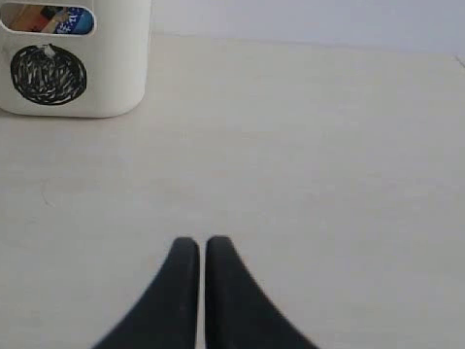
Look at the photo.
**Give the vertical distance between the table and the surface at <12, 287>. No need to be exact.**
0 millimetres.

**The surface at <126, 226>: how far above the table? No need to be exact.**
0 millimetres.

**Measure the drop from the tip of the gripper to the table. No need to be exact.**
174 millimetres.

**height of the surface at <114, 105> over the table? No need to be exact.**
17 millimetres.

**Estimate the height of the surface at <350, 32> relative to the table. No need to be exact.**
23 millimetres.

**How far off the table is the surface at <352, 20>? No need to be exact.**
40 millimetres.

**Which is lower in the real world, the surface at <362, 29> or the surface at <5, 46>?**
The surface at <362, 29>.

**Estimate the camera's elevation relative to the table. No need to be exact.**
271 millimetres.

